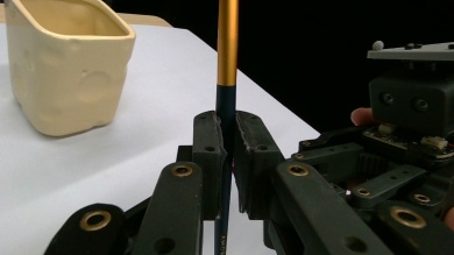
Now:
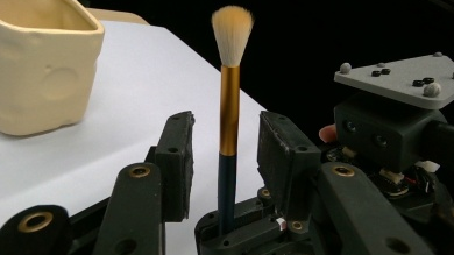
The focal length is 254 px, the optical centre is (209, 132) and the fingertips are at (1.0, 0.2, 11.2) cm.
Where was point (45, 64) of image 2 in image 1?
[82, 69]
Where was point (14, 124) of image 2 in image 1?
[53, 125]
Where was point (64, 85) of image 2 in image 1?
[98, 88]
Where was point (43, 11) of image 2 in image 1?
[78, 18]
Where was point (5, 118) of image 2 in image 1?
[44, 119]
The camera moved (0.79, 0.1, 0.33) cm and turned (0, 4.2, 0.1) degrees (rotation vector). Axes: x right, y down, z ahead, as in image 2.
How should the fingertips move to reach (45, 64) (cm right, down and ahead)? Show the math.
Same point in image 1: (82, 69)
Lens distortion: small
With the camera's turn undone = (82, 69) rotated by (0, -4.2, -0.1) degrees = (58, 67)
Shift in x = 58 - 45 = 13 px
Pixels from centre = 58 - 209 = -151 px
Depth = (focal length × move right - pixels from centre × move ahead) / shift = (254 × 0.79 - (-151) × 0.33) / 13 = (200.66 - (-49.83)) / 13 = 250.49 / 13 = 19.3 cm
Right of the camera ≈ -12.6 cm
Down from the camera ≈ -5.3 cm
Offset = (right, down, depth) - fingertips = (-12.6, -5.3, 19.3) - (1.0, 0.2, 11.2) = (-13.6, -5.5, 8.1) cm
Between the fingers? no
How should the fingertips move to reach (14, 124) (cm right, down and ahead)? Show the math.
Same point in image 1: (53, 125)
Lens distortion: small, but the shift is too small to rely on once the turn is undone
Estimated depth ≈ 21.2 cm
Right of the camera ≈ -16.5 cm
Down from the camera ≈ -0.8 cm
Offset = (right, down, depth) - fingertips = (-16.5, -0.8, 21.2) - (1.0, 0.2, 11.2) = (-17.5, -1.0, 10.0) cm
Between the fingers? no
